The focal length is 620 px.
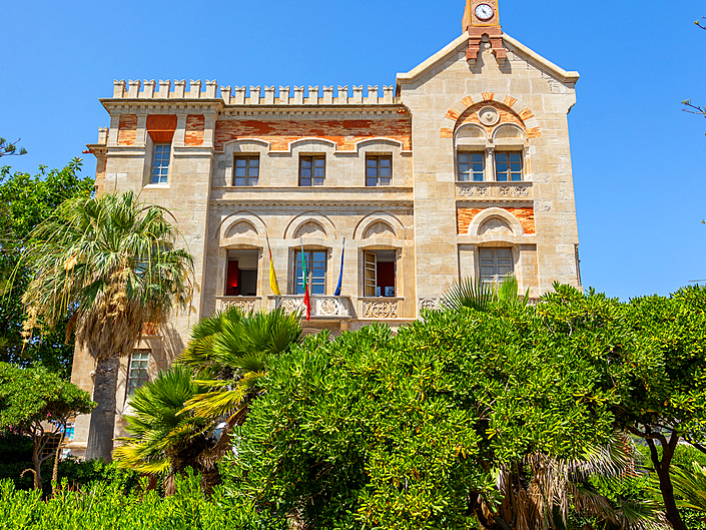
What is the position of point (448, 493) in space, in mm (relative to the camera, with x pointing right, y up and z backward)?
(709, -1709, -4760)

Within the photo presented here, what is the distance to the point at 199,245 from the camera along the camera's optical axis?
20.7 m

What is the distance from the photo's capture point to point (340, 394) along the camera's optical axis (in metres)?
5.12

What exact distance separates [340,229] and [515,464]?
52.3 feet

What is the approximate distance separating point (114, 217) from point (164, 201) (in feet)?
16.3

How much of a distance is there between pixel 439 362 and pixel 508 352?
0.61 meters

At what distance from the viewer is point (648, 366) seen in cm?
535

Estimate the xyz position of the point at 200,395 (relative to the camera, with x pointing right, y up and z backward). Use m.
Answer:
(-2.58, -2.19, -10.47)

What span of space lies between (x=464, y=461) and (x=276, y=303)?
15375 millimetres

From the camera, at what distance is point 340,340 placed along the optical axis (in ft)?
21.3

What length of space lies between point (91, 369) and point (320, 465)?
53.5ft

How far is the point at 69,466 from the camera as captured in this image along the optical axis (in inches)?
583

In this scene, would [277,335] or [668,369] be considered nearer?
[668,369]

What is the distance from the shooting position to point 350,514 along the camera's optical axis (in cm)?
500

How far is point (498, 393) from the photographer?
17.2 ft

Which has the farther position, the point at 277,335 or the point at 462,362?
the point at 277,335

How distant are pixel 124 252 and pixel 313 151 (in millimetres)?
8576

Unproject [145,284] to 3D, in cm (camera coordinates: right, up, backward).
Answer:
(-533, -49, -1575)

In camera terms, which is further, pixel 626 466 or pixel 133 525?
pixel 626 466

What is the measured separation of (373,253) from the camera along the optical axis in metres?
21.7

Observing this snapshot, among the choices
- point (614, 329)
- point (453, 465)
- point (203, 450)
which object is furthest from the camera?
point (203, 450)

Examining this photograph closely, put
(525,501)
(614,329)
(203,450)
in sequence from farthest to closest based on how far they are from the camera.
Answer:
(203,450) > (525,501) > (614,329)

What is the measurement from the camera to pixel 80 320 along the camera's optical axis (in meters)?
15.6
